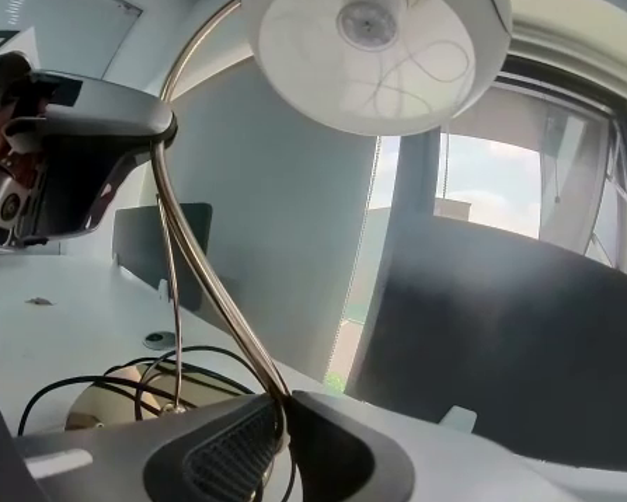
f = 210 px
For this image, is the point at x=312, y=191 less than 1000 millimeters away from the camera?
Yep

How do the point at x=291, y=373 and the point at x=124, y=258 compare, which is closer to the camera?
The point at x=291, y=373

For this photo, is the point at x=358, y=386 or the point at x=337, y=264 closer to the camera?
The point at x=358, y=386

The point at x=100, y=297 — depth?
Around 358 millimeters

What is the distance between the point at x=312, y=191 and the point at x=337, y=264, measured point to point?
Around 184 millimeters

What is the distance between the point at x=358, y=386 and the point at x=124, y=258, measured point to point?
Around 865 millimeters

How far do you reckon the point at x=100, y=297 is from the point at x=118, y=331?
Around 207 millimeters

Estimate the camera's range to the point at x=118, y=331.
Around 258 millimeters

